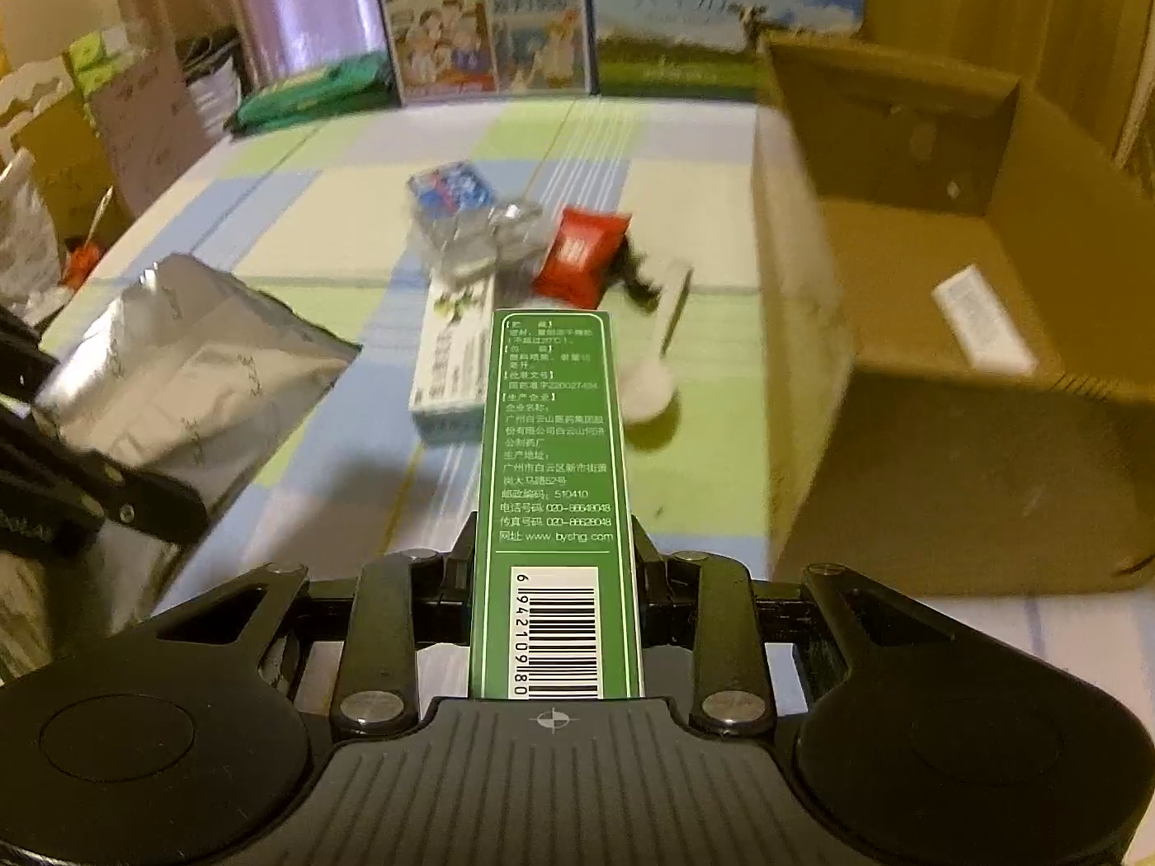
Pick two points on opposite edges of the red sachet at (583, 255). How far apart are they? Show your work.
Physical size: about 3.9 cm
Endpoints: (551, 243), (610, 266)
Apparent size = sqrt((610 - 551)^2 + (266 - 243)^2) = 63 px
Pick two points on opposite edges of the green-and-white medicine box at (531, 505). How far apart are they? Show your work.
Physical size: about 2.7 cm
Endpoints: (478, 505), (628, 505)
Apparent size = 628 - 478 = 150 px
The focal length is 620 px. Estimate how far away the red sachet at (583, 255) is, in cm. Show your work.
Depth = focal length * physical size / apparent size = 620 * 3.9 / 63 = 38.4 cm
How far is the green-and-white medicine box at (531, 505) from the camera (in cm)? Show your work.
Depth = focal length * physical size / apparent size = 620 * 2.7 / 150 = 11.2 cm
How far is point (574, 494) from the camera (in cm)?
11.1
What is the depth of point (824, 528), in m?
0.192
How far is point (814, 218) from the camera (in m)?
0.189
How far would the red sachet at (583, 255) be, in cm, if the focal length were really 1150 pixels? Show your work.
Depth = focal length * physical size / apparent size = 1150 * 3.9 / 63 = 71.2 cm
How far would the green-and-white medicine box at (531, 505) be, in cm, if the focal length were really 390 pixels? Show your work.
Depth = focal length * physical size / apparent size = 390 * 2.7 / 150 = 7.0 cm
